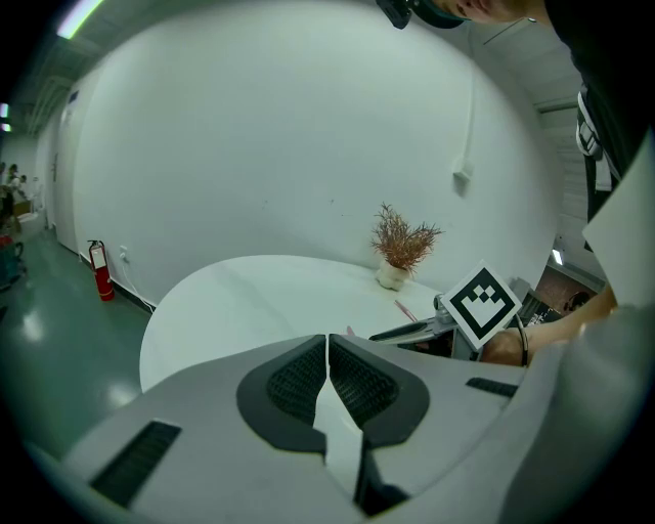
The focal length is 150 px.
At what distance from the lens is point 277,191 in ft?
1.786

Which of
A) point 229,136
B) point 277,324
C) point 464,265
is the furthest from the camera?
point 464,265

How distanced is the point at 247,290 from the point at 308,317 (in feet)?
0.451

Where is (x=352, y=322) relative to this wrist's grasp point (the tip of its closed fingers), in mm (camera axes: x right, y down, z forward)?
(44, 80, 192)

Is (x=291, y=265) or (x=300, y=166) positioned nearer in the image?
(x=291, y=265)

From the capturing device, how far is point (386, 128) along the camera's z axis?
478mm

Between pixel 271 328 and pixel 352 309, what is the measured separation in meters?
0.188

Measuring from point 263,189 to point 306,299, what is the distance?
45.3 cm

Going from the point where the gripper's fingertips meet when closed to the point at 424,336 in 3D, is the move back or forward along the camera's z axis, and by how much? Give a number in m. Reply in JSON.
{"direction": "forward", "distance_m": 0.038}

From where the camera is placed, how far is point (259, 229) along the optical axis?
1.929 ft

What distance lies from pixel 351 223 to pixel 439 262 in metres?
0.504

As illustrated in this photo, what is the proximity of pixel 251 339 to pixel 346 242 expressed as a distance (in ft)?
1.651

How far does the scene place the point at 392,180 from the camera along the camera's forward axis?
1.807 feet

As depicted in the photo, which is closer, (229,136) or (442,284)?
(229,136)

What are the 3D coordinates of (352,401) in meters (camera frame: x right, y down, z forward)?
(0.016, 0.089, 0.074)

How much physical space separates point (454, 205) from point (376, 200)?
0.413m

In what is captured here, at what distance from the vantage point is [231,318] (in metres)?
0.214

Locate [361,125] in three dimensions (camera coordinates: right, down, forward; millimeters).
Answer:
(131, -505, 473)

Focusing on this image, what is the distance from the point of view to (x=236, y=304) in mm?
247

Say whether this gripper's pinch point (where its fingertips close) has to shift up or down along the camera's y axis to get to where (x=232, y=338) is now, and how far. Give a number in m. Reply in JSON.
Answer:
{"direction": "down", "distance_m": 0.060}

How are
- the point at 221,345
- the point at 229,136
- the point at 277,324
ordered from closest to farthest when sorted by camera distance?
the point at 221,345 → the point at 277,324 → the point at 229,136

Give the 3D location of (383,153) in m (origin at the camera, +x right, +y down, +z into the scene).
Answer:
(0.217, -0.408, 0.512)

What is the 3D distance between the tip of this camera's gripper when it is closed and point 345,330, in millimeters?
186

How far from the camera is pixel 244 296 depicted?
27.3cm

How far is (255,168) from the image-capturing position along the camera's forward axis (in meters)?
0.508

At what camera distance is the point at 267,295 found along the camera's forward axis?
301 mm

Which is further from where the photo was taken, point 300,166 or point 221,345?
point 300,166
